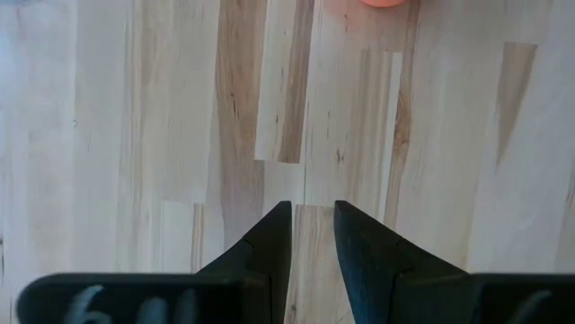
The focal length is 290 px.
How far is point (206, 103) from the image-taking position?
0.920 ft

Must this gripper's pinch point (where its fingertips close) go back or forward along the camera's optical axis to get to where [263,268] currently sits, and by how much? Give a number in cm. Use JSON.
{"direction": "back", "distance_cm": 4.9}

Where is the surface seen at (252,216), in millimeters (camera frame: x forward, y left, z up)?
(289, 36, -51)

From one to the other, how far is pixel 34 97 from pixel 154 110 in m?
0.119

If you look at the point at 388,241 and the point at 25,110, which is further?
the point at 25,110

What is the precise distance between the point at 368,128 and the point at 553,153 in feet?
0.602

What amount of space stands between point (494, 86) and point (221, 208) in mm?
289

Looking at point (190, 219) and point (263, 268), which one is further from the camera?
point (190, 219)

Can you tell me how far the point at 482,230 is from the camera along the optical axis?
28.8 cm

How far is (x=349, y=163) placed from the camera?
0.931 feet

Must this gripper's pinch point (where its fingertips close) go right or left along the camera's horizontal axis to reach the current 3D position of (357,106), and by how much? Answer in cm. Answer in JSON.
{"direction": "right", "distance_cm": 5.5}

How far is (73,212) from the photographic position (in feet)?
0.953

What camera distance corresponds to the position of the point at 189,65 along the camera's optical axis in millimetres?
277

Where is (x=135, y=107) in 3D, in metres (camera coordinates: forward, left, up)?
(0.281, 0.150, 0.055)

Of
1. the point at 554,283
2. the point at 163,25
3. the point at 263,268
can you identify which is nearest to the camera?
the point at 554,283

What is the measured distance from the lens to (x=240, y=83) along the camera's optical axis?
0.278 m

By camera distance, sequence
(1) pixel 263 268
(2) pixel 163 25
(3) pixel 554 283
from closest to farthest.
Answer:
(3) pixel 554 283 → (1) pixel 263 268 → (2) pixel 163 25

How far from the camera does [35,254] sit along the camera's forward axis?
294 mm

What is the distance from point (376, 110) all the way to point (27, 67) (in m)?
0.340

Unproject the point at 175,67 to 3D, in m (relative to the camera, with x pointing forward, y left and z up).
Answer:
(0.278, 0.109, 0.093)

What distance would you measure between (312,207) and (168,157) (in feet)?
0.490

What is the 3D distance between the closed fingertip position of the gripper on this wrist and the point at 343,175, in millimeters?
181

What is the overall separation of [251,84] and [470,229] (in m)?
0.259

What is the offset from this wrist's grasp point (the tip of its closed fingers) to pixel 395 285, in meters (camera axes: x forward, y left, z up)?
(-0.049, -0.012, -0.006)

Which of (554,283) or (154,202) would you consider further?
(154,202)

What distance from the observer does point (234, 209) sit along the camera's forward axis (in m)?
0.289

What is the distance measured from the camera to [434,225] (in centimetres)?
28.8
